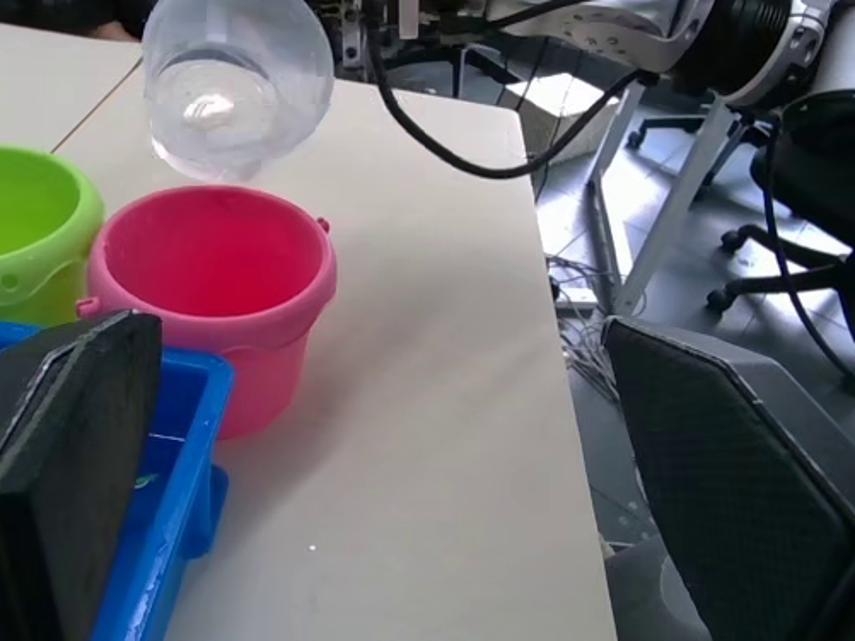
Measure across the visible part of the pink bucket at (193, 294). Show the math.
Real size ≈ 9.5 cm
Edge pixels: (90, 253), (307, 341)
Size in pixels = √((307 - 90)² + (341 - 253)²) = 234 px
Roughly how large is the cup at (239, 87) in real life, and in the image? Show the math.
Real size ≈ 8.3 cm
Edge pixels: (157, 5), (297, 144)
Size in pixels = √((297 - 157)² + (144 - 5)²) = 197 px
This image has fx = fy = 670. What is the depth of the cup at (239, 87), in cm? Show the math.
Distance = focal length · real size / size in pixels = 670 · 8.3 / 197 = 28.2 cm
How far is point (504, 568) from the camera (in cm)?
27.4
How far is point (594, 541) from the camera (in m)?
0.290
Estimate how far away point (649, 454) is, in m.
0.086
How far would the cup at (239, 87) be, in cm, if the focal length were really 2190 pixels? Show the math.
Distance = focal length · real size / size in pixels = 2190 · 8.3 / 197 = 92.3 cm
